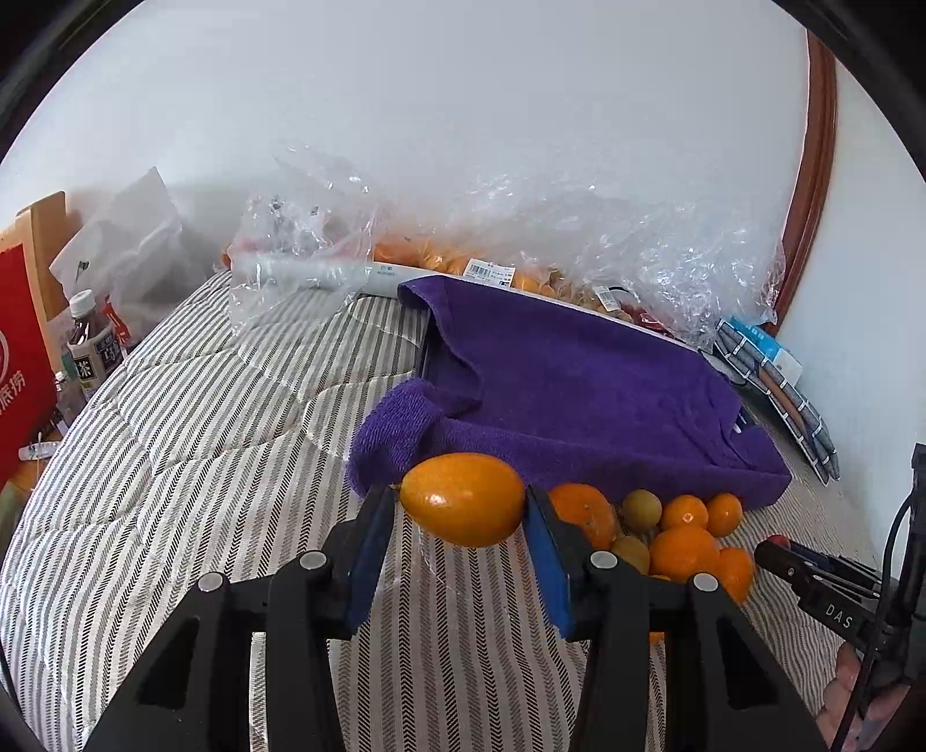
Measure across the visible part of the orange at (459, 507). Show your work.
Real size ≈ 3.0 cm
Endpoints: (452, 543), (471, 453)
Apparent size = √((471 − 452)² + (543 − 453)²) = 92 px
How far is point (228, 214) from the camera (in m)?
0.39
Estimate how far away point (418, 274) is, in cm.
33.6
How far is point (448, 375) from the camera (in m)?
0.25
